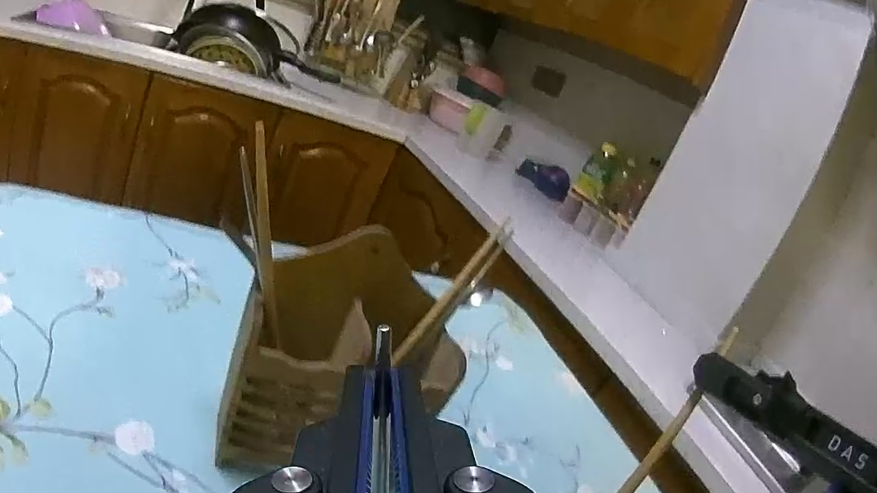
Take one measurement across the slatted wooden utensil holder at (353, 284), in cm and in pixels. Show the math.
Actual size ≈ 17.9 cm
Edge pixels: (217, 430), (395, 241)
Size in pixels = √((395 − 217)² + (430 − 241)²) = 260 px
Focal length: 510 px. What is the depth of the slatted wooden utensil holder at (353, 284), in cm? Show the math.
Distance from the camera = focal length × actual size ÷ size in pixels = 510 × 17.9 ÷ 260 = 35.1 cm
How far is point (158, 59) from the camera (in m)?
1.093
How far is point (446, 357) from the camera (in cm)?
35.1
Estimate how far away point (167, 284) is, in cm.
48.5
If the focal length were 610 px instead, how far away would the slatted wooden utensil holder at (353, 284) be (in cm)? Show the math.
Distance from the camera = focal length × actual size ÷ size in pixels = 610 × 17.9 ÷ 260 = 42.0 cm
